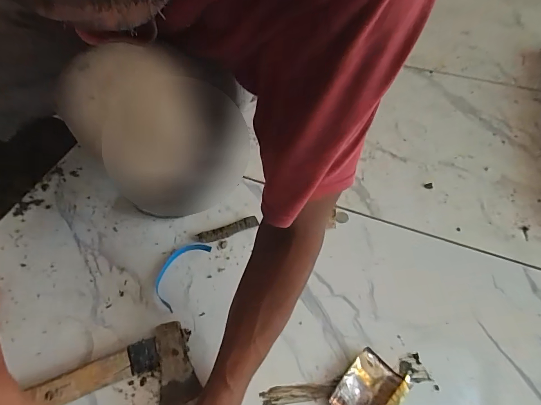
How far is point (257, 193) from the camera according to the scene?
2.003 ft

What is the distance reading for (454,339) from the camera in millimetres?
470

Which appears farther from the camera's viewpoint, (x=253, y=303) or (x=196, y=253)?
(x=196, y=253)

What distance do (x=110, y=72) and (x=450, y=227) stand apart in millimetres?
577

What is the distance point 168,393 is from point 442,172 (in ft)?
2.008

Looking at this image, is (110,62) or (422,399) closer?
(110,62)

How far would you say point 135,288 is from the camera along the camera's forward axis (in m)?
0.489

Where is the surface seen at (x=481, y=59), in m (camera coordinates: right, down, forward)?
(0.552, -0.379, 0.903)

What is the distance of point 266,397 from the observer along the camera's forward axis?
16.51 inches

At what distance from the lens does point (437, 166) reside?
2.181ft

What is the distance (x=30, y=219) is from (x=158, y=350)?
0.366 metres

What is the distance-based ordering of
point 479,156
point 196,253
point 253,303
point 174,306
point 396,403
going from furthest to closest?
point 479,156 > point 196,253 > point 174,306 > point 396,403 > point 253,303

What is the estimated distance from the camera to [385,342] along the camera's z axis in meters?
0.466

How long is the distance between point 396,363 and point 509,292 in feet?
0.731

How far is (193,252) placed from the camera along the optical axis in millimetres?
525

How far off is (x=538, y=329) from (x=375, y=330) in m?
0.226

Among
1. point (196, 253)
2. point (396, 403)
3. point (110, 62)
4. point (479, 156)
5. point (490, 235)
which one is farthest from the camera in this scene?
point (479, 156)

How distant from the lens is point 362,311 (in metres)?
0.491

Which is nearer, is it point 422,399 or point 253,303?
point 253,303

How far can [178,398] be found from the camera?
403mm

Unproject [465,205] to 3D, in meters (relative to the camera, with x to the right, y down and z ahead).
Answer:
(0.347, 0.006, 0.609)

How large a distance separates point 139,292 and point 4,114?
1.171 ft

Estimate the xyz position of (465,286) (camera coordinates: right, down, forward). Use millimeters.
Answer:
(296, 130, 520)
